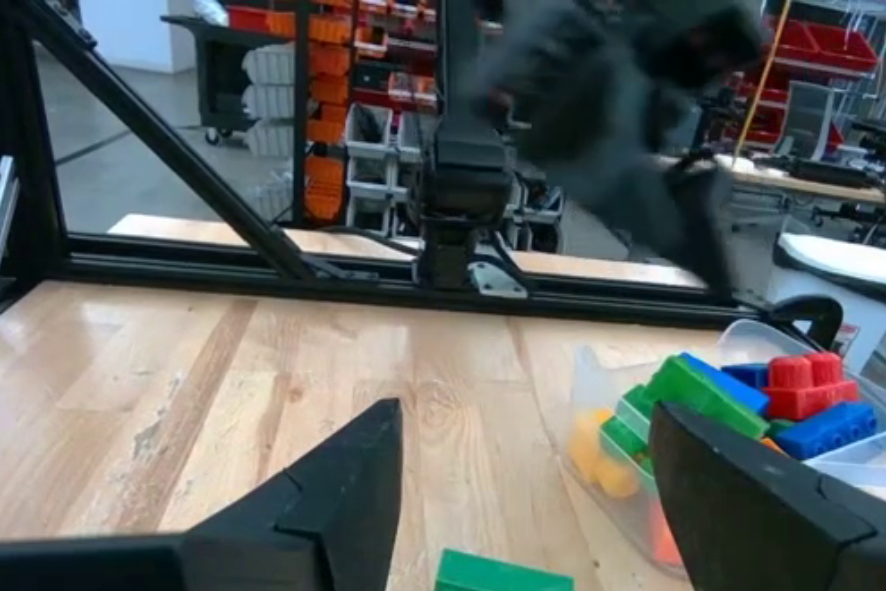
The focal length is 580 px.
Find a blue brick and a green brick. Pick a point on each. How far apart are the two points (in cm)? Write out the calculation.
Blue brick: pixel (754, 400), depth ≈ 34.0 cm
Green brick: pixel (679, 384), depth ≈ 34.5 cm
Gap across the image ≈ 4.4 cm
Depth gap = 34.5 − 34.0 = 0.5 cm
Straight-line distance = √(gap across the image² + depth gap²) = √(4.4² + 0.5²) = 4.4 cm
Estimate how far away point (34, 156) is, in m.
0.458
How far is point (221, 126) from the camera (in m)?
3.367
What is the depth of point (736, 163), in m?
2.169
